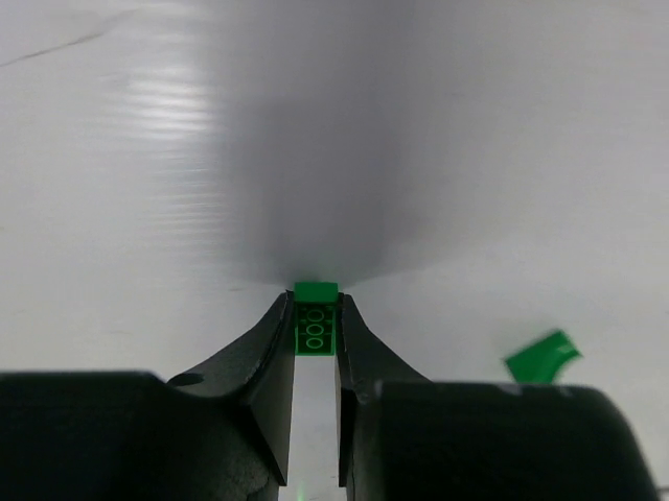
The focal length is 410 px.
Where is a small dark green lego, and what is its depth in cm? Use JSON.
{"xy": [315, 297], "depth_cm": 14.5}
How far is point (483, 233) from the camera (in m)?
0.15
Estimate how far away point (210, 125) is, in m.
0.11
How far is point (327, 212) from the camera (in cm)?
13.7
